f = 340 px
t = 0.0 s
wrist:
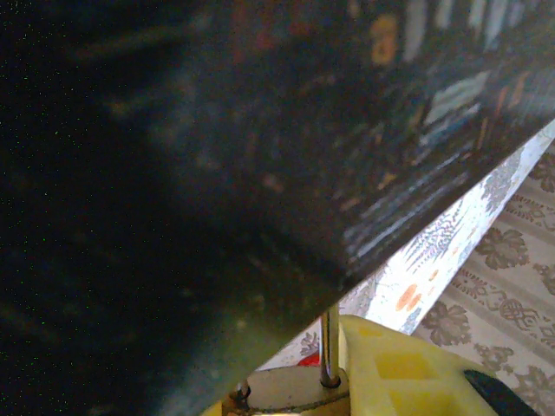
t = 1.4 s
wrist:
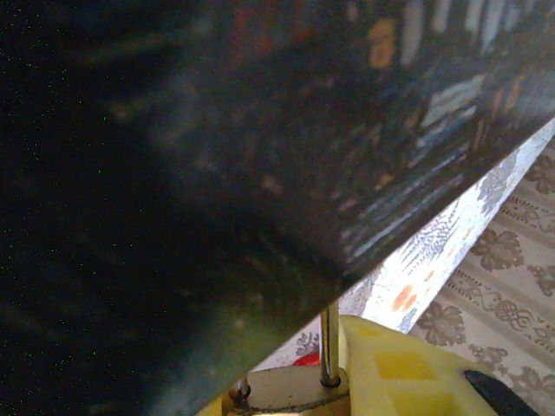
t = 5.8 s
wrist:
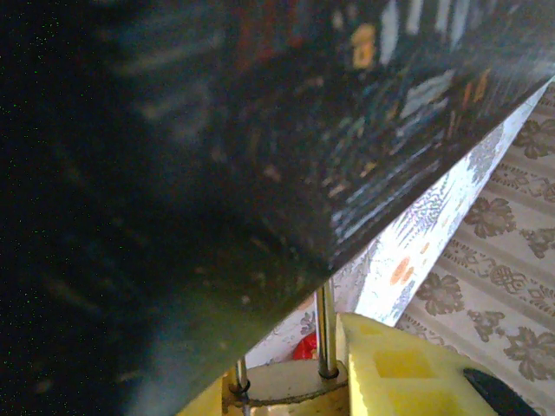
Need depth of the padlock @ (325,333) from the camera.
8.1 cm

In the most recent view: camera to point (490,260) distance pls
50.0 cm

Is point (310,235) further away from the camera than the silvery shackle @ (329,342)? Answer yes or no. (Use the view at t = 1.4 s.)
No

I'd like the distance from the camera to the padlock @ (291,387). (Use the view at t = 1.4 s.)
8.0 cm

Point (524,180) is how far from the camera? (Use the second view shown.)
52.3 cm

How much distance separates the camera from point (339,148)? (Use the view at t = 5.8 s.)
4.8 cm

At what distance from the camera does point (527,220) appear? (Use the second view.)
50.1 cm

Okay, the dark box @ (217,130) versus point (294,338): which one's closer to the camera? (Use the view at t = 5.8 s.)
The dark box @ (217,130)

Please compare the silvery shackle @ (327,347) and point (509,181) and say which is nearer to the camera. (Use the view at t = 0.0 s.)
The silvery shackle @ (327,347)

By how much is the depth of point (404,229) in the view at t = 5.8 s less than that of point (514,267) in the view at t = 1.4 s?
16.4 cm

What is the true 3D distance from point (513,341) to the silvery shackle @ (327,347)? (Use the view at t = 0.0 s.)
51.0 cm

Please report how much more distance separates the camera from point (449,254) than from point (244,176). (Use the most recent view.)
48.8 cm

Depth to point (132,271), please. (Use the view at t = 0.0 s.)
4.0 cm

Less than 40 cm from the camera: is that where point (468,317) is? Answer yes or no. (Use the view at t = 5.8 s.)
No

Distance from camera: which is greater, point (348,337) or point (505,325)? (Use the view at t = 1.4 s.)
Point (505,325)

